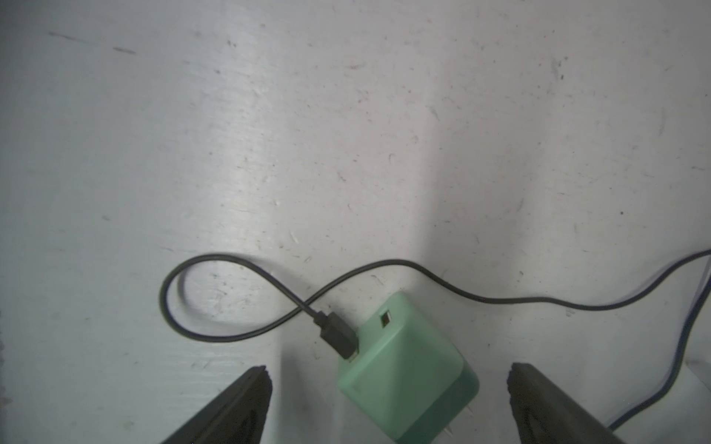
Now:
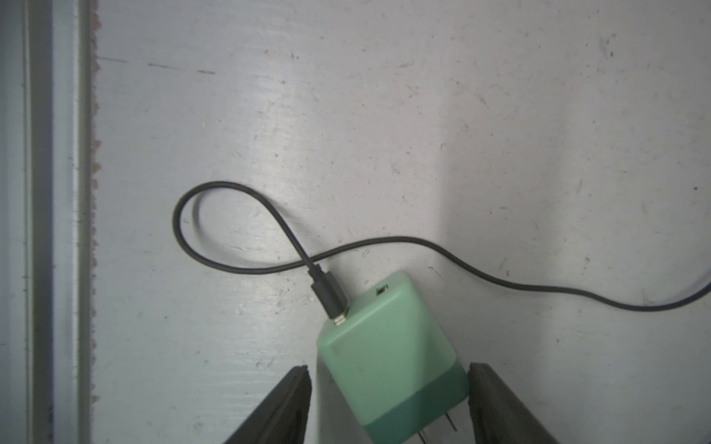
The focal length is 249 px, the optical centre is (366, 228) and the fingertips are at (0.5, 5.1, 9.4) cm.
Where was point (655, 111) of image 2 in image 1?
[595, 137]
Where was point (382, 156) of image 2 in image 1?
[328, 162]
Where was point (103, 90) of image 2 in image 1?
out of view
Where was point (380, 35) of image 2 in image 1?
[328, 31]
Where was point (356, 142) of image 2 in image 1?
[300, 145]
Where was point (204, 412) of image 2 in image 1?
[136, 412]
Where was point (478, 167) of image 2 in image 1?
[425, 180]
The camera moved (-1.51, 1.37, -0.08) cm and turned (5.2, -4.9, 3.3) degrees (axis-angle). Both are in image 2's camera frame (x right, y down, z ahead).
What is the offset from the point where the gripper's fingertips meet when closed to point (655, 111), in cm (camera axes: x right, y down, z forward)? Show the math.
In image 1: (595, 137)
Lens distortion: small
Corrected for the turn = (595, 137) rotated by (-5.2, 4.9, -3.3) degrees = (624, 141)
Disparity in x = 624 - 655 = -31 px
Pixels from centre = 624 - 366 = 258 px
Depth = (focal length * move right - pixels from centre * move ahead) / disparity = (249 * (-1.51) - 258 * (-0.08)) / (-31) = (-375.99 - (-20.64)) / (-31) = -355.35 / (-31) = 11.5 cm
Right of the camera ~ 13.4 cm
Down from the camera ~ -5.1 cm
From the fingertips = (right, down, depth) - fingertips = (13.4, -5.1, 11.5) - (0.5, 5.1, 9.4) = (12.9, -10.2, 2.1) cm
Between the fingers? no
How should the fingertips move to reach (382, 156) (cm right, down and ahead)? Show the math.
In image 1: (328, 162)
Lens distortion: small
Corrected for the turn = (328, 162) rotated by (-5.2, 4.9, -3.3) degrees = (347, 188)
Disparity in x = 347 - 382 = -35 px
Pixels from centre = 347 - 366 = -19 px
Depth = (focal length * move right - pixels from centre * move ahead) / disparity = (249 * (-1.51) - (-19) * (-0.08)) / (-35) = (-375.99 - 1.52) / (-35) = -377.51 / (-35) = 10.8 cm
Right of the camera ~ 0.7 cm
Down from the camera ~ -2.9 cm
From the fingertips = (right, down, depth) - fingertips = (0.7, -2.9, 10.8) - (0.5, 5.1, 9.4) = (0.2, -8.0, 1.4) cm
Between the fingers? no
